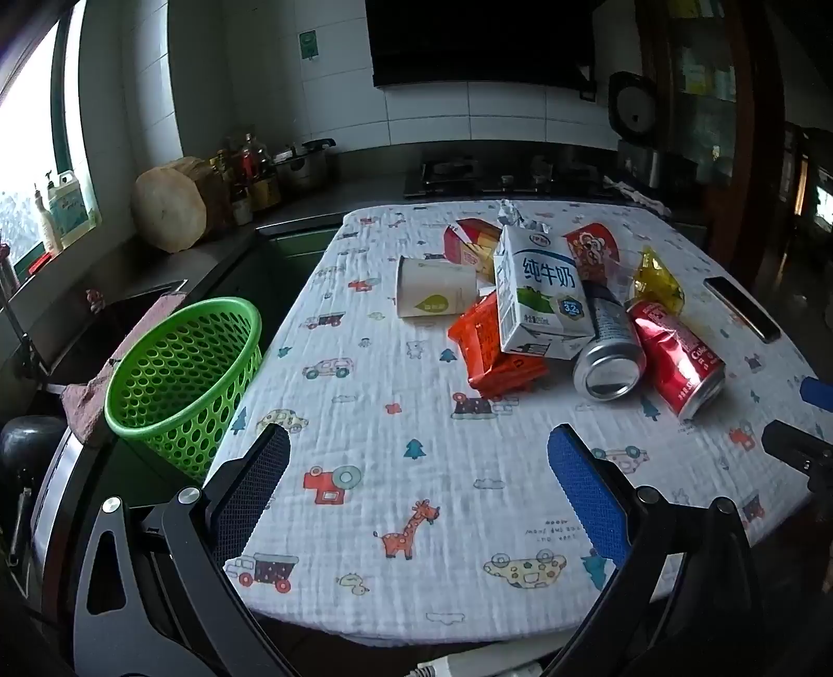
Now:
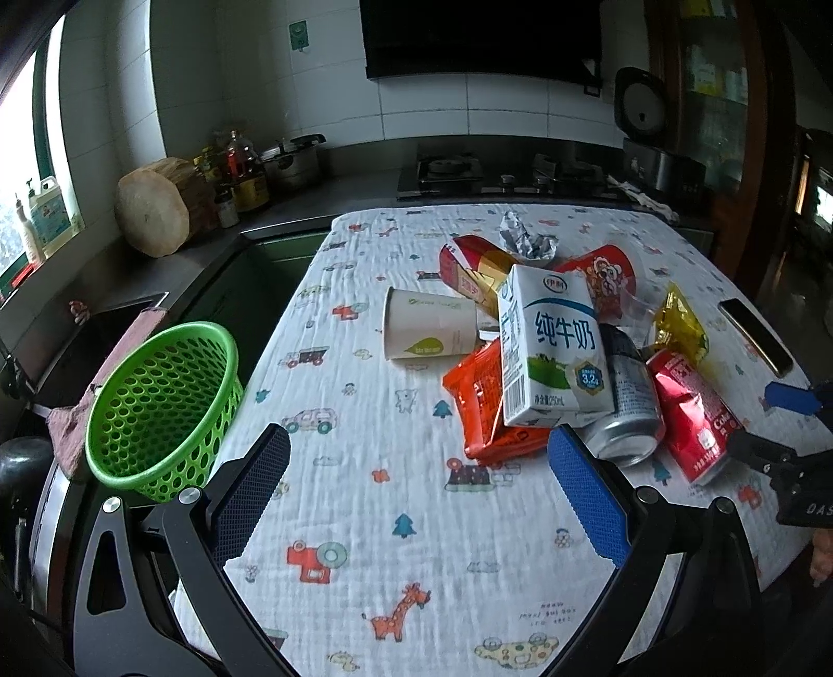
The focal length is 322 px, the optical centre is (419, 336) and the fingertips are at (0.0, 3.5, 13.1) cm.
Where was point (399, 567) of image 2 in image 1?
[409, 485]
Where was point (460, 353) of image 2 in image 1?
[463, 311]
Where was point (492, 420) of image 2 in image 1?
[491, 351]
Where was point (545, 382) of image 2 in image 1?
[533, 307]
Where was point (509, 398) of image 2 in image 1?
[504, 326]
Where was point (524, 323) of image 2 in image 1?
[513, 265]
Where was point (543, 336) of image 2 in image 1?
[530, 274]
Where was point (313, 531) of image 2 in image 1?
[330, 457]
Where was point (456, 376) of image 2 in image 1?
[460, 326]
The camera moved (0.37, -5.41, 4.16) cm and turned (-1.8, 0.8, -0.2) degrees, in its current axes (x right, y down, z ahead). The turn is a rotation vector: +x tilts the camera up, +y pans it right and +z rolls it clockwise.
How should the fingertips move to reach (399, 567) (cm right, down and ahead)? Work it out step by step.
Same point in image 1: (409, 485)
Lens distortion: too large to triangulate
Depth by eye ≈ 17.3 cm
Right of the camera ≈ -1.3 cm
Down from the camera ≈ 15.4 cm
Offset = (right, down, depth) - fingertips = (-1.3, 15.4, 17.3) - (0.0, 3.5, 13.1) = (-1.3, 11.9, 4.2) cm
Would the fingertips close on that exact spot? no
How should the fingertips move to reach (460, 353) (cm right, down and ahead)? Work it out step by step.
Same point in image 1: (463, 311)
Lens distortion: small
Corrected for the turn = (463, 311) rotated by (1.8, -0.8, 0.2) degrees = (459, 301)
Shift in y = 301 - 353 = -52 px
Pixels from centre = 301 - 336 = -35 px
Depth = (focal length * move down - pixels from centre * move ahead) / shift = (322 * (-5.41) - (-35) * 4.16) / (-52) = (-1742.02 - (-145.6)) / (-52) = -1596.42 / (-52) = 30.7 cm
Right of the camera = (x - centre x) * depth / focal length = (460 - 419) * 30.7 / 322 = 3.9 cm
Down from the camera = (y - centre y) * depth / focal length = (353 - 336) * 30.7 / 322 = 1.6 cm
Offset = (right, down, depth) - fingertips = (3.9, 1.6, 30.7) - (0.0, 3.5, 13.1) = (3.9, -1.9, 17.6) cm
Would the fingertips close on that exact spot? no
